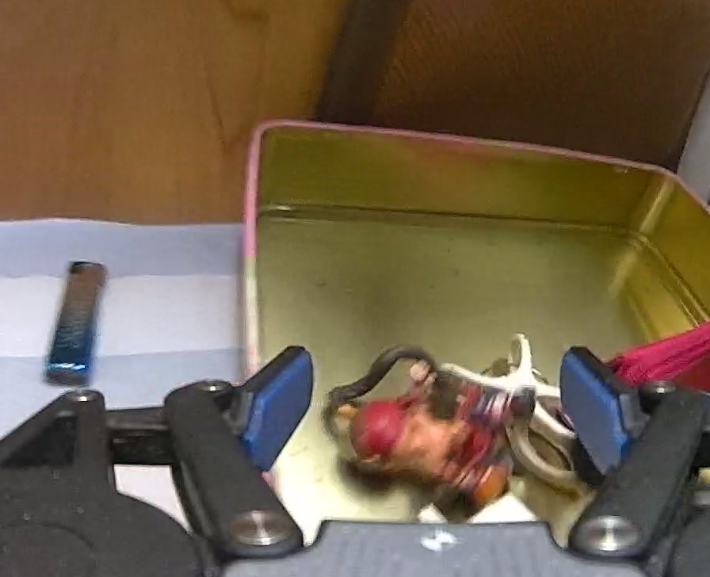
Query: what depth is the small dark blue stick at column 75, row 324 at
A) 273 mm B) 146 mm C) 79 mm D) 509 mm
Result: A
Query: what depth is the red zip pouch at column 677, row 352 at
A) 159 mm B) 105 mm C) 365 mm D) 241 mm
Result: D
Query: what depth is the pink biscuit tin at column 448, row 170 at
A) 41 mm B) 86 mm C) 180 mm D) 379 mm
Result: D
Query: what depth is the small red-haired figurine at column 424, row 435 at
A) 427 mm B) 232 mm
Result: B
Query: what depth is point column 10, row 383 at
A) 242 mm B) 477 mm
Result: A
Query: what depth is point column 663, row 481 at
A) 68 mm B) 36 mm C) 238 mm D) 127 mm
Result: A
